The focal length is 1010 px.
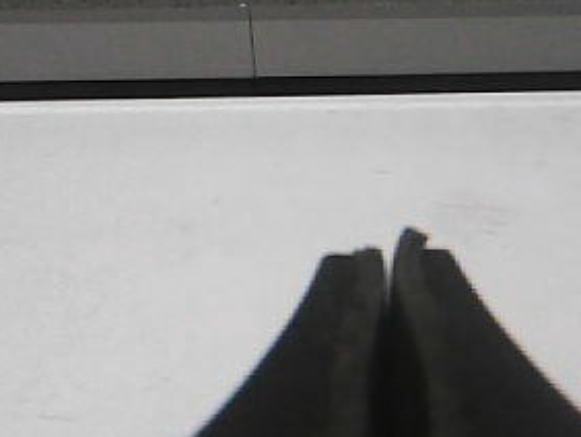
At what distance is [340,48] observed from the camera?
583 millimetres

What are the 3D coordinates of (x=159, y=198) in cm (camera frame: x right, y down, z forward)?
(-6.3, -1.0, 50.5)

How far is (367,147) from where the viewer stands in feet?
1.74

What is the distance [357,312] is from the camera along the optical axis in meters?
0.11

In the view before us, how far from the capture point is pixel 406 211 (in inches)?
18.82

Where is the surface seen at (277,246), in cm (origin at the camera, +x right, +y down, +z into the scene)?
(-0.6, 1.2, 46.1)

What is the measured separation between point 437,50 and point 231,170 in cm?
14.6

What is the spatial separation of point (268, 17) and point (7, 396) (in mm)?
269

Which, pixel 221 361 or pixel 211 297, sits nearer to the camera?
pixel 221 361

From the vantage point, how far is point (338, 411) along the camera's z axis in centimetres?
8.6

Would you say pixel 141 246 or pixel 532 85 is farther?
pixel 532 85

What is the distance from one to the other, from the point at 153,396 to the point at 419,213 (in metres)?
0.16

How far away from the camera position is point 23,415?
0.38 m

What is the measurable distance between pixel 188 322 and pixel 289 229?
2.91 inches

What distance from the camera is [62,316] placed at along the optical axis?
0.43 m

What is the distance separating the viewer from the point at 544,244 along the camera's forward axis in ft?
1.46

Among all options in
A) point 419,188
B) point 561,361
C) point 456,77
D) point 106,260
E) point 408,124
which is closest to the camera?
point 561,361

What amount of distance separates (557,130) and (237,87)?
0.628 ft

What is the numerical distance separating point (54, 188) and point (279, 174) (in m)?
0.11

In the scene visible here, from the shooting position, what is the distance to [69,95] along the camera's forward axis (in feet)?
1.99

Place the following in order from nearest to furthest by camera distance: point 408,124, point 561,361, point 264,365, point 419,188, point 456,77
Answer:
1. point 264,365
2. point 561,361
3. point 419,188
4. point 408,124
5. point 456,77

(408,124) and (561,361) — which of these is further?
(408,124)

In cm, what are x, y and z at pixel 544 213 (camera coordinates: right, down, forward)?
(11.8, -0.2, 46.6)
